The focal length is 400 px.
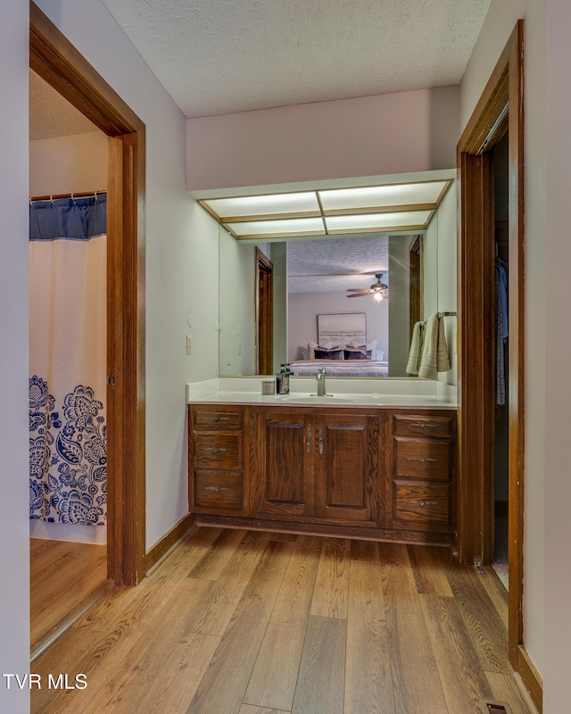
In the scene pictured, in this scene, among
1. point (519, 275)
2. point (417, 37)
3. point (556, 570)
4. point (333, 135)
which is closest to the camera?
point (556, 570)

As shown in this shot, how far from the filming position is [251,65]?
2.02 metres

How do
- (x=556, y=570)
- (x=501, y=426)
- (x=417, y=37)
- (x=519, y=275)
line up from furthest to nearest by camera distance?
(x=501, y=426)
(x=417, y=37)
(x=519, y=275)
(x=556, y=570)

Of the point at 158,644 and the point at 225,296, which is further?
the point at 225,296

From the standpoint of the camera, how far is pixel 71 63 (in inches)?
58.2

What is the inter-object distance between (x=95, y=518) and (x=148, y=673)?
1189 mm

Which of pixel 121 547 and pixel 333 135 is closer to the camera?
pixel 121 547

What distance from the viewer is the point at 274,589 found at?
184 cm

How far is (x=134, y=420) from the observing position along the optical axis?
1.92 meters

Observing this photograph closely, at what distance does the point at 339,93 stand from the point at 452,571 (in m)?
2.63

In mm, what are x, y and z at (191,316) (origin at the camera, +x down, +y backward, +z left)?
(-263, -2580, 610)

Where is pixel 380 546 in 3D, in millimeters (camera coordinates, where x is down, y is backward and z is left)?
(1081, -2270, -542)

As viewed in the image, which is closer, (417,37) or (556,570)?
(556,570)

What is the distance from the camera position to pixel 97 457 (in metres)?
2.32

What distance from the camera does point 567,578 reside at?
112 centimetres

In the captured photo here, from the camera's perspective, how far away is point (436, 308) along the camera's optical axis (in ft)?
8.82

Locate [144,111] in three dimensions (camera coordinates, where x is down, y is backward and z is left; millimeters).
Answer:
(-1244, -2014, 711)

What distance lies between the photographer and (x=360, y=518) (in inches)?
90.7

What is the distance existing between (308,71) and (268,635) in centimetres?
262

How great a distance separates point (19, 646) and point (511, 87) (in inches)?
89.0

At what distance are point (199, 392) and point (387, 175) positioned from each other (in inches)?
69.6

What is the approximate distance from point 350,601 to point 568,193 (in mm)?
1740

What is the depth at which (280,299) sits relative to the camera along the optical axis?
3.00 m
